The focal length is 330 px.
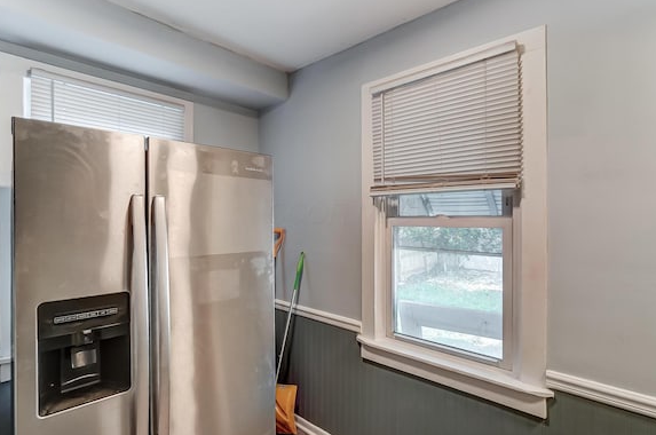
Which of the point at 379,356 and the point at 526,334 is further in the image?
the point at 379,356

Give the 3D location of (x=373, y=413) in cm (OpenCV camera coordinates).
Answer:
(26, 109, 184)

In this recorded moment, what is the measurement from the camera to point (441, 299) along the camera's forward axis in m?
1.66

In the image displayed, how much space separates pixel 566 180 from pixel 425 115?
68cm

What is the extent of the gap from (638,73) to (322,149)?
4.97 feet

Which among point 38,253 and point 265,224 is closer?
point 38,253

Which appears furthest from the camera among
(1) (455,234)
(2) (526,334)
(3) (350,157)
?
(3) (350,157)

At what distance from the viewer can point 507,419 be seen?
4.47ft

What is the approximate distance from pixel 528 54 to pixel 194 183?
4.70 feet

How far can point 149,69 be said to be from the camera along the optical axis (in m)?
1.91

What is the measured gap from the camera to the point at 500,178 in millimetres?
1353

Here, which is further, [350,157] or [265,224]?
[350,157]

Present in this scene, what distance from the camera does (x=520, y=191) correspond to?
1.34m

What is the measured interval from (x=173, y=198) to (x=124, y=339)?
20.6 inches

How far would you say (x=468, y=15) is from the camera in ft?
4.81

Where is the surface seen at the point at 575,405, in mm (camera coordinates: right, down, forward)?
(920, 699, 1202)

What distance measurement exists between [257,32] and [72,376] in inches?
68.8

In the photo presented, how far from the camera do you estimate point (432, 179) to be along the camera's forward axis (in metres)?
1.60

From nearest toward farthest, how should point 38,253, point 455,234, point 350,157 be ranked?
1. point 38,253
2. point 455,234
3. point 350,157

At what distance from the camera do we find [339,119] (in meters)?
2.02

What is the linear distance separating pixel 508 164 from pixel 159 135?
6.57 feet

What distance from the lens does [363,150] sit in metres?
1.88

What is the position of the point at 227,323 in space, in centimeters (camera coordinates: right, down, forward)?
(-43, 45, 144)
